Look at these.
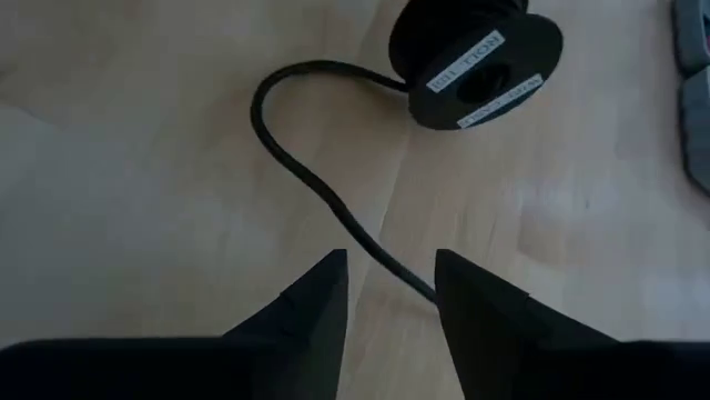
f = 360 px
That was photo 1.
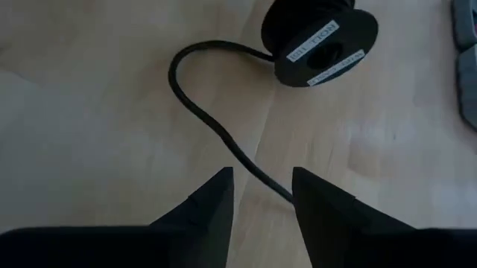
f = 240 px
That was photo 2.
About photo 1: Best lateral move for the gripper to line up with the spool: right.
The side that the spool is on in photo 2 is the right.
